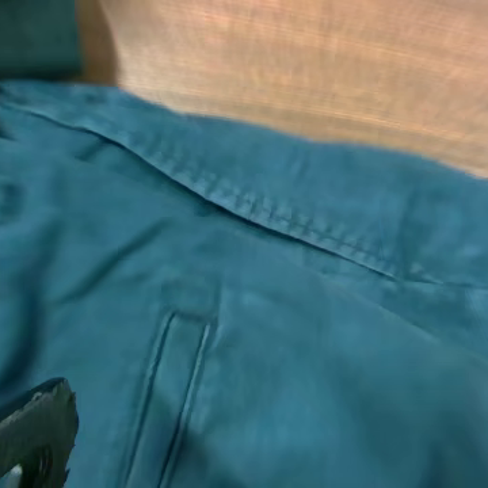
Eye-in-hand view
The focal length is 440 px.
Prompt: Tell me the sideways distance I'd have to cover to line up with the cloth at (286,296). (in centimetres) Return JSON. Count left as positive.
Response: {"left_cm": 0.2}

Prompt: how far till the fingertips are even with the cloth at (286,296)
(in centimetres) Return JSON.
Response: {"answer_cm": 11.0}

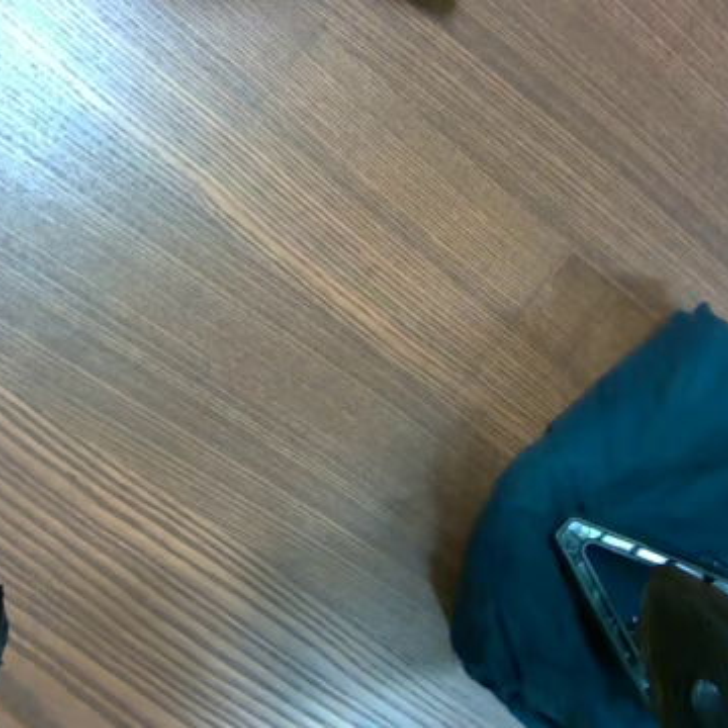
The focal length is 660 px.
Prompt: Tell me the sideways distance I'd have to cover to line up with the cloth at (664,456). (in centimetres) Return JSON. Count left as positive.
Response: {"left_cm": -15.9}

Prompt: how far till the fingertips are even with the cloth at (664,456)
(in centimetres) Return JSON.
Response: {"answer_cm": 18.7}

